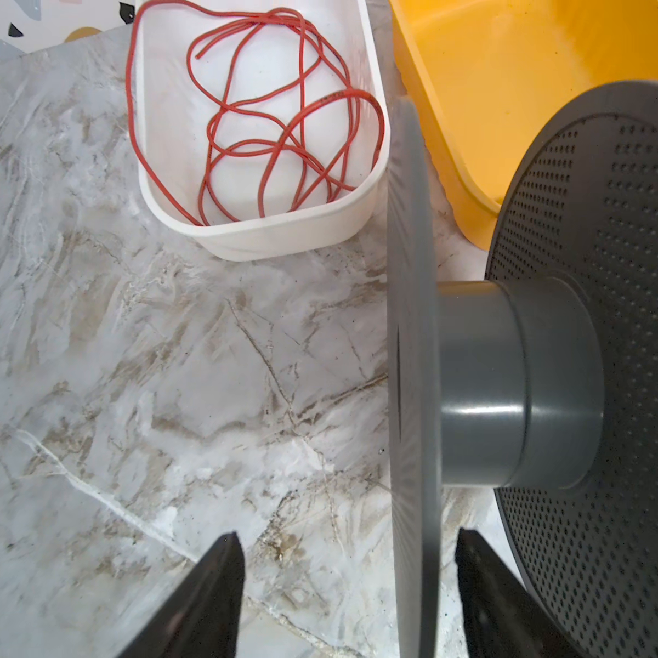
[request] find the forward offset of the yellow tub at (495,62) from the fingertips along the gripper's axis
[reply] 31.1 centimeters
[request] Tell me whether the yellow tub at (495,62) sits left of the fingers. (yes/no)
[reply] no
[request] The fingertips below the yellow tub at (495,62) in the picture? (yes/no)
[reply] yes
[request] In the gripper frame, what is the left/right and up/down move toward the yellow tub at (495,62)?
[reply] right 12.4 centimeters / up 14.7 centimeters
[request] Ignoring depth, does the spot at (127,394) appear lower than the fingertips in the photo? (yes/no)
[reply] no
